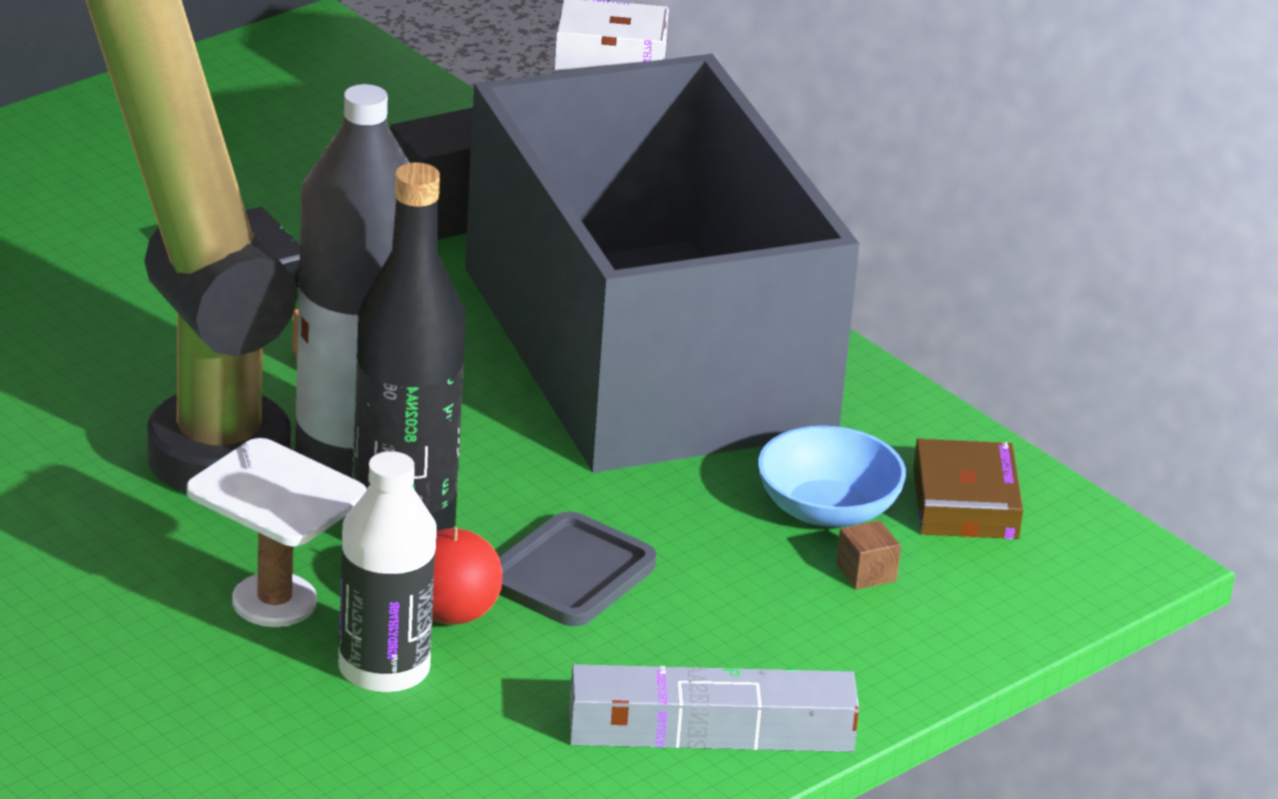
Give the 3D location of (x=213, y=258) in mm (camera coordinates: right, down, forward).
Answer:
(-302, -100, 2967)

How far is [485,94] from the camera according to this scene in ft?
10.656

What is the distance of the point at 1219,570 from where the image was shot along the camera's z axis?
10.070ft

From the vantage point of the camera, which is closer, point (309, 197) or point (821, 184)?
point (309, 197)

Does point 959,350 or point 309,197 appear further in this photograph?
point 959,350

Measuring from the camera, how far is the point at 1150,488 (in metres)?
3.647

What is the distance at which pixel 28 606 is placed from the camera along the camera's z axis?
115.72 inches

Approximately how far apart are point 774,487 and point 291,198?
581 mm

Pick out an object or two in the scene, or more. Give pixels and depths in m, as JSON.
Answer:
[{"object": "box", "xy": [967, 488], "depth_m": 3.088}, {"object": "bottle", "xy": [412, 354], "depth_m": 2.916}]

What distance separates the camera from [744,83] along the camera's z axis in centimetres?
389.4

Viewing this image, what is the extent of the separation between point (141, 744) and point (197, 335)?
34.0cm

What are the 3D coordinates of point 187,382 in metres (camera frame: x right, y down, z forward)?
(-0.329, -0.013, 3.042)

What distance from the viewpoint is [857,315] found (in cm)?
387.8

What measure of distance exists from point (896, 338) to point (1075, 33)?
16.69 inches

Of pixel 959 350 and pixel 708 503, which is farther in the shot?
pixel 959 350

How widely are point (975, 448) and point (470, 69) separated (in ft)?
7.965

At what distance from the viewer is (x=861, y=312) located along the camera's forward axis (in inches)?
152.46

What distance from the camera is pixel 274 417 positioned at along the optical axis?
10.154ft
